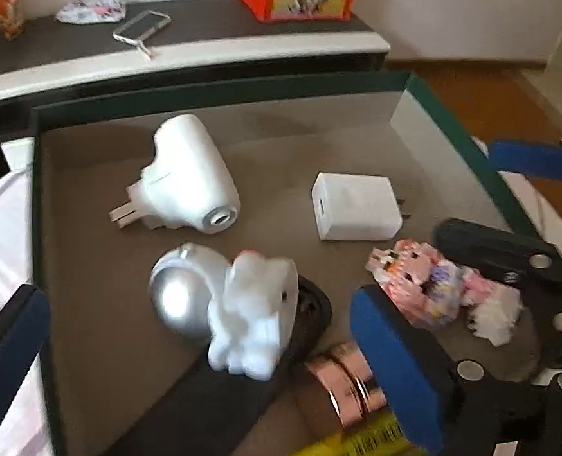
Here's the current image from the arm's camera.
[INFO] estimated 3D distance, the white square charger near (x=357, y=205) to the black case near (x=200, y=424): 15 cm
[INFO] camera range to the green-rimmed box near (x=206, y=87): 23 cm
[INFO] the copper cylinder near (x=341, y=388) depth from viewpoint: 16 cm
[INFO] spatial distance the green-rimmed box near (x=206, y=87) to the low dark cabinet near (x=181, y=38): 80 cm
